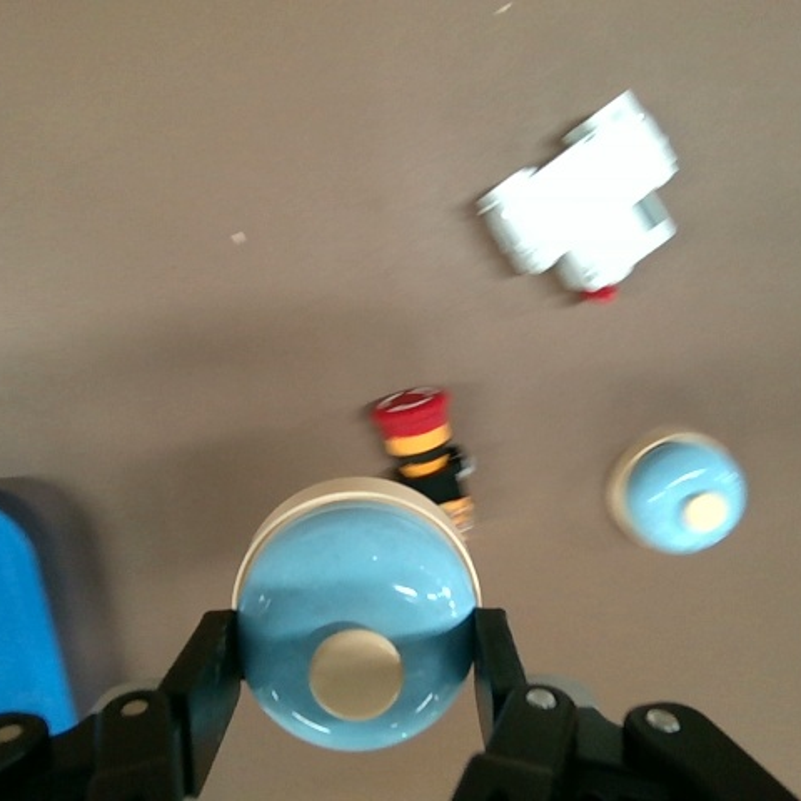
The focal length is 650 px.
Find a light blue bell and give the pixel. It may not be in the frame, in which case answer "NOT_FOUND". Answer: (356, 641)
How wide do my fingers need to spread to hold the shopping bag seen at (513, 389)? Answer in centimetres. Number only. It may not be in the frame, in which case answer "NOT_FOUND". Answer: NOT_FOUND
